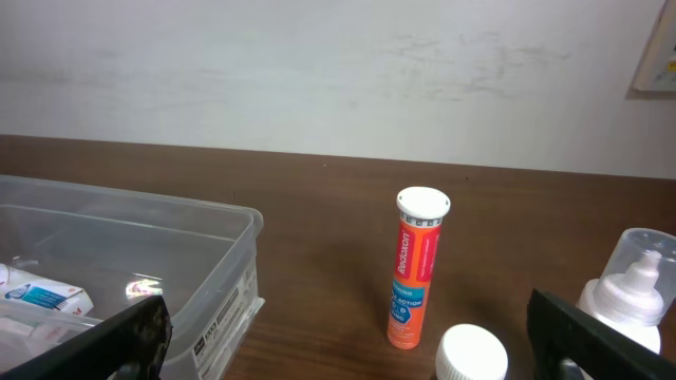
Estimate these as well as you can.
If the camera swivels sideways, in which direction, left or right, is the white cap near <470, 353> lost before it is ever centred?
A: right B: left
Answer: B
Suppose the white bottle near <627, 297> gets flicked horizontally so it leaves the picture as soon as possible. Does it go right or left?
A: right B: left
Answer: A
